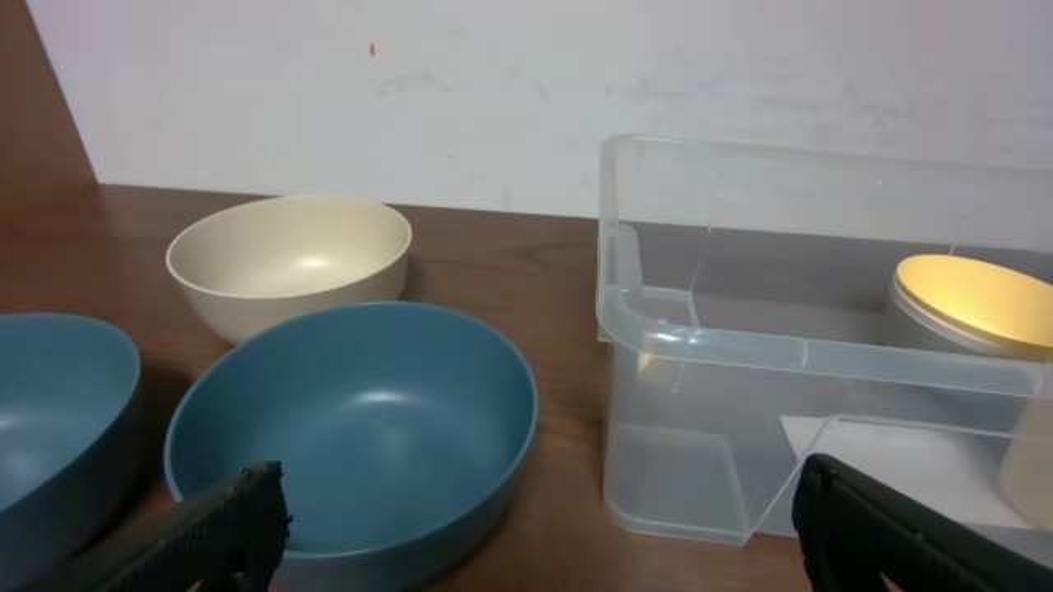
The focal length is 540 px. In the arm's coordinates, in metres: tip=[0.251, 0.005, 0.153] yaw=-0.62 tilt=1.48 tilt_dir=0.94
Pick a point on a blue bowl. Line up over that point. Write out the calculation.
Blue bowl: at (354, 428)
Spot straight below the gripper: below the image
Offset right in the image ~ -0.093 m
Offset up in the image ~ 0.170 m
Image right, in the arm's axes = (cos(yaw), sin(yaw)) = (cos(-0.62), sin(-0.62)) = (0.814, -0.581)
Image up, in the arm's axes = (-sin(yaw), cos(yaw)) = (0.581, 0.814)
Move = offset right * image right + offset up * image up = -0.093 * (0.814, -0.581) + 0.170 * (0.581, 0.814) = (0.023, 0.192) m
Target = tip + move = (0.251, 0.005) + (0.023, 0.192) = (0.274, 0.197) m
Length of the move = sqrt(0.023**2 + 0.192**2) = 0.193 m
Already lined up (within 0.02 m)? 0.193 >= 0.02, so no
